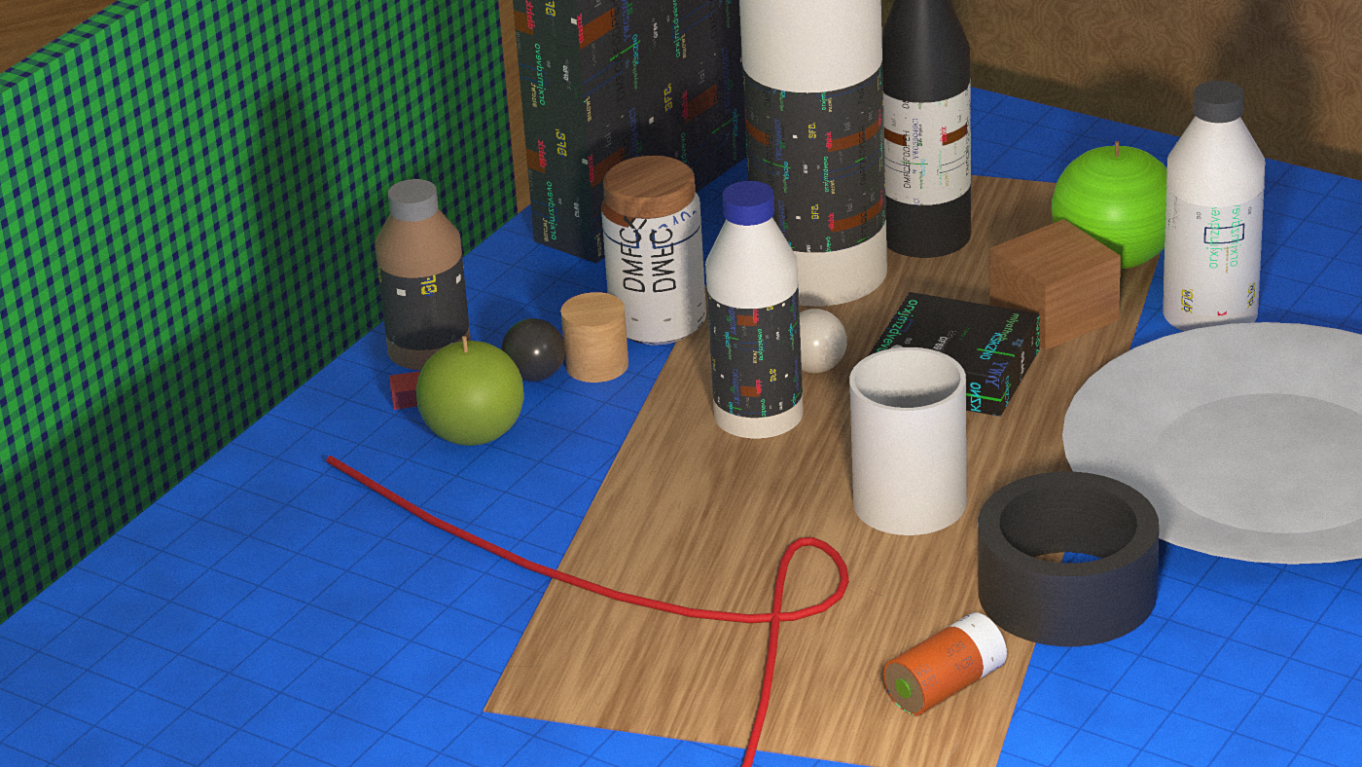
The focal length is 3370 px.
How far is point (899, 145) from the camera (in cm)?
216.9
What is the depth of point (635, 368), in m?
2.118
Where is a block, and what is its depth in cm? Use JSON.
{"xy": [1057, 280], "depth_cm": 208.6}
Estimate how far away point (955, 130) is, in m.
2.165
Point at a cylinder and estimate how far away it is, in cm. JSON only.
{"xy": [594, 337], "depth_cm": 208.8}
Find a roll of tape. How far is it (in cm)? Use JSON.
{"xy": [1061, 588], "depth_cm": 183.5}
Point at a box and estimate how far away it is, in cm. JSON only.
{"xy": [972, 342], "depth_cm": 206.7}
